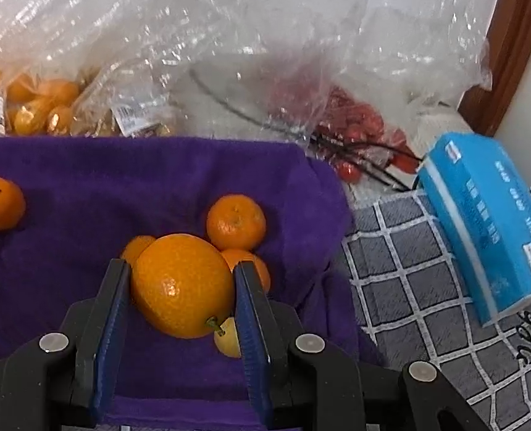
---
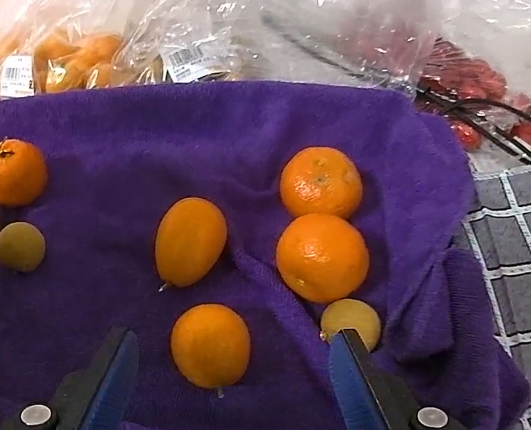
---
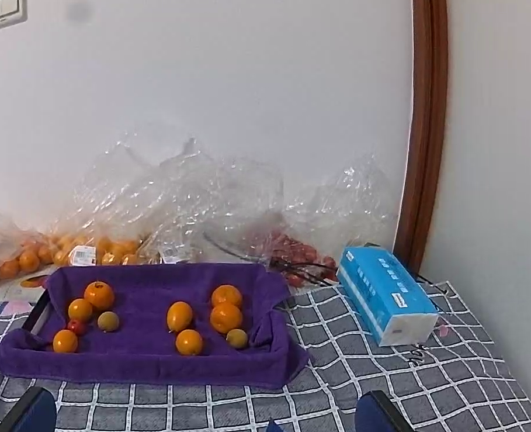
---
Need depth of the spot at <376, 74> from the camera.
about 65.6 cm

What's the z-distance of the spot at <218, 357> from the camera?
about 35.4 cm

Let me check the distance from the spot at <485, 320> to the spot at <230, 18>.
about 67.4 cm

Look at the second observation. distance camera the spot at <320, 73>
about 26.7 cm

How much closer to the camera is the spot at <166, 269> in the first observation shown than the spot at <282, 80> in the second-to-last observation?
16.4 cm

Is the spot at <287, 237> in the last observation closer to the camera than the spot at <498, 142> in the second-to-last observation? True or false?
false

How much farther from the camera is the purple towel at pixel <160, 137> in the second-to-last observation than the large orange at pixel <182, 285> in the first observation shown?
15.2 cm

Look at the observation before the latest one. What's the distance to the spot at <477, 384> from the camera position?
about 12.9 cm

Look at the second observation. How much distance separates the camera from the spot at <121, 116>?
about 25.2 cm

